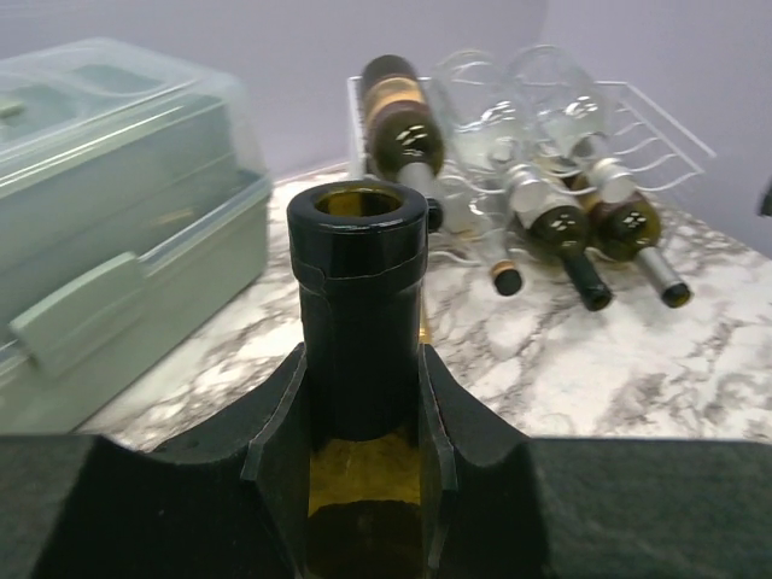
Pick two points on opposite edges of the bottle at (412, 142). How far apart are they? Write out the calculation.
Actual span ~ 6.9 cm
Endpoints: (367, 150), (440, 138)
Span in pixels = sqrt((440 - 367)**2 + (150 - 138)**2) = 74 px
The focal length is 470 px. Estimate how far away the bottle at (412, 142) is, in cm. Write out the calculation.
Distance = focal length * actual span / span in pixels = 470 * 6.9 / 74 = 43.8 cm
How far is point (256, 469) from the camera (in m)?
0.07
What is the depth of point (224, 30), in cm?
53.7
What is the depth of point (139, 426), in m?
0.39
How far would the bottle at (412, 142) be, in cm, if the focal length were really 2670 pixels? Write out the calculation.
Distance = focal length * actual span / span in pixels = 2670 * 6.9 / 74 = 249.0 cm
